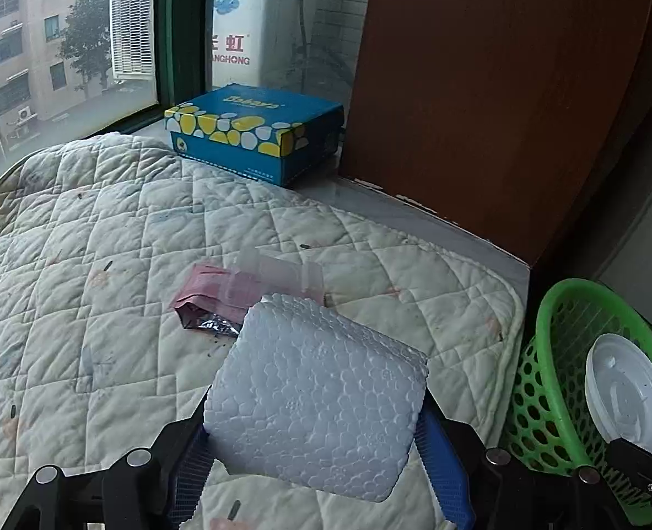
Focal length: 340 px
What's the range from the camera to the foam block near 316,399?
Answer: The camera is 9.3 cm from the foam block near 316,399.
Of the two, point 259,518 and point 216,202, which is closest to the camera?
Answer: Point 259,518 is nearer the lens.
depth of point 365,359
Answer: About 10.2 cm from the camera.
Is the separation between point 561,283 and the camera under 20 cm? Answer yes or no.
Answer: No
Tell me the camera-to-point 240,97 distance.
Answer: Estimated at 46.9 cm.
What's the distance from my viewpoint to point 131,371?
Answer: I'd estimate 22.8 cm.
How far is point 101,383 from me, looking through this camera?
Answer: Its depth is about 21.6 cm.
